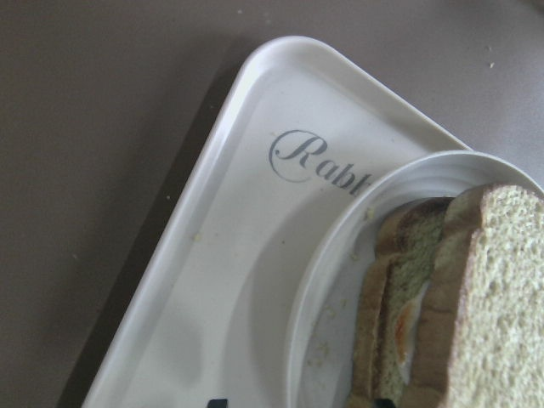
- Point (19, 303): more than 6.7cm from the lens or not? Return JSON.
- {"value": true}
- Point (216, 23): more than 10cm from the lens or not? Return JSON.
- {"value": true}
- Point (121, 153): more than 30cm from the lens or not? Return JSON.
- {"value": false}
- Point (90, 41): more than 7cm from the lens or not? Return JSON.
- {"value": true}
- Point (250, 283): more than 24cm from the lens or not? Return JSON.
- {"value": false}
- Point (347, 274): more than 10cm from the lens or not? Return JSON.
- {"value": true}
